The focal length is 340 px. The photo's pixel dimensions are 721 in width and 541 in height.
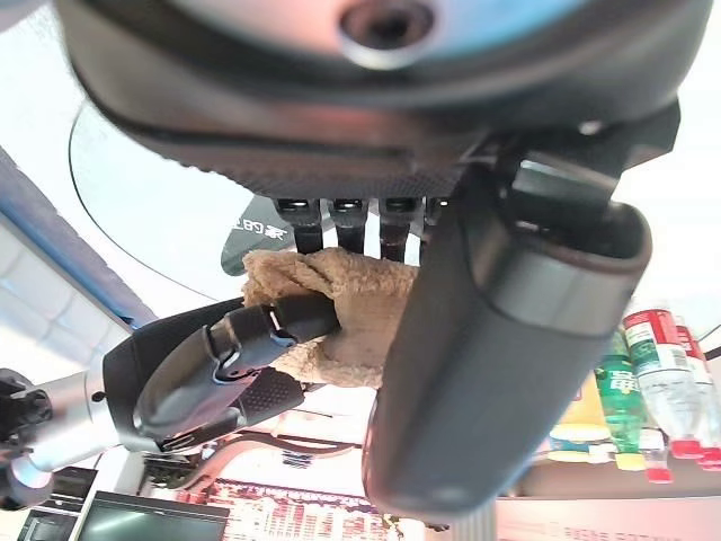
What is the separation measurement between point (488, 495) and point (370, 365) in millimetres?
90

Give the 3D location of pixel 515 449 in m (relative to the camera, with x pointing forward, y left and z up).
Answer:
(0.073, -0.029, -0.035)

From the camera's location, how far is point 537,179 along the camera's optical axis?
2.15 inches

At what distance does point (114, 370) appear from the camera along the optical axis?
7.94 inches

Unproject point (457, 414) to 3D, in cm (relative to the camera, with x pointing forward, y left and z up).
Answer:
(7.0, -1.6, -2.7)

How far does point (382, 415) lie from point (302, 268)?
8.9cm

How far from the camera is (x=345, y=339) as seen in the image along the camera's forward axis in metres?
0.17

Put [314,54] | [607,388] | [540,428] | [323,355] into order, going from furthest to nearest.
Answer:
[607,388] → [323,355] → [540,428] → [314,54]

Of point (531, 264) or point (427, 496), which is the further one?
point (427, 496)

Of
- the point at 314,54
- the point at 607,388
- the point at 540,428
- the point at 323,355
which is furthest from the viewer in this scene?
the point at 607,388

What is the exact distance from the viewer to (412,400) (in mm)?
76

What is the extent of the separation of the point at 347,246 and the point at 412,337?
85 millimetres

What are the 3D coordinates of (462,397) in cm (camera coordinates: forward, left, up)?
(6.8, -1.7, -2.2)

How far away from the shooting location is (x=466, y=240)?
0.06 m

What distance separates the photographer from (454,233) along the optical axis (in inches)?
2.59

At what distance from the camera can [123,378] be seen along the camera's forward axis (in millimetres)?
202

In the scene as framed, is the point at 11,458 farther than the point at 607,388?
No

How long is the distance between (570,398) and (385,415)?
0.04m

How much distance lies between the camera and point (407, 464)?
8.1 cm

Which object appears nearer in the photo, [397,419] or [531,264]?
[531,264]

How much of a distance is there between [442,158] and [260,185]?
42 mm

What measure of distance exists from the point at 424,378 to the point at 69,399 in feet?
0.74

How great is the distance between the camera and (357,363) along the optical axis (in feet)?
0.55
